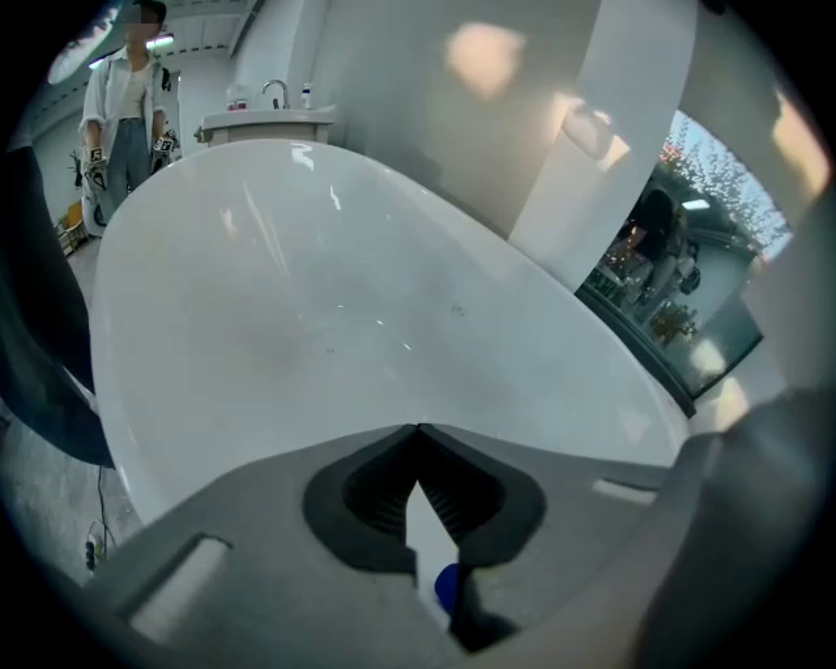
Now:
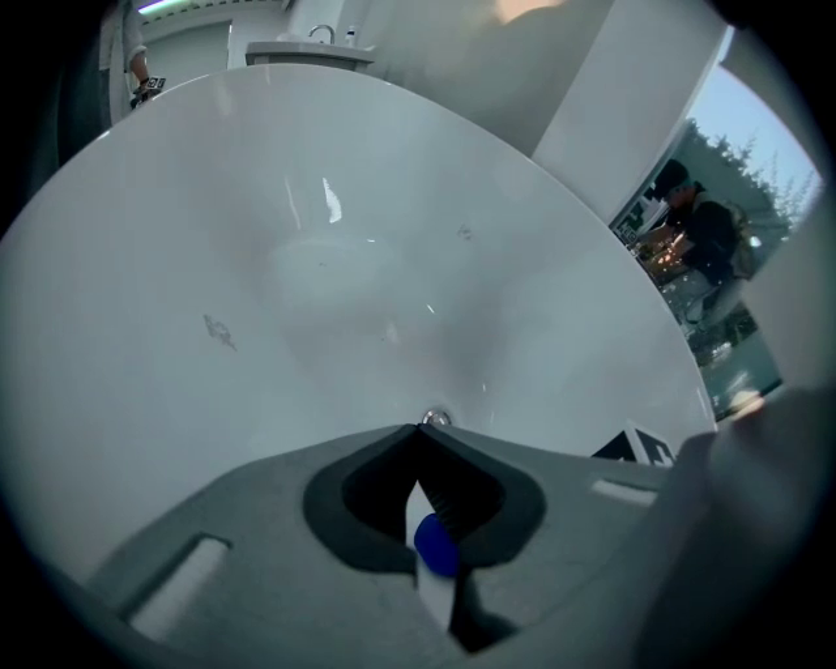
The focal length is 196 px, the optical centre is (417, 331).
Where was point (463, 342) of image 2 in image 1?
[466, 400]
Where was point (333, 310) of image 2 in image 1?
[349, 392]
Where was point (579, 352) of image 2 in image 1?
[560, 398]
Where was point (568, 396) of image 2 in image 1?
[557, 430]
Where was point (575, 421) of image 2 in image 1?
[565, 447]
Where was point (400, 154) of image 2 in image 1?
[384, 233]
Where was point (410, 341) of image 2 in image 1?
[423, 408]
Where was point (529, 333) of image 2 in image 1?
[520, 388]
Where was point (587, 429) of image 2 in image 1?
[575, 451]
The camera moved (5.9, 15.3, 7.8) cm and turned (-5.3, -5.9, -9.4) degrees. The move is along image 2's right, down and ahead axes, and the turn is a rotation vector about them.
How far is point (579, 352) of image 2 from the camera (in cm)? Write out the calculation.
In image 1: (560, 398)
Lens distortion: too large to triangulate
Depth by eye ≈ 32.3 cm
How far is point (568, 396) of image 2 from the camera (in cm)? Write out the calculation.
In image 1: (557, 430)
Lens distortion: too large to triangulate
Depth by eye ≈ 33.8 cm
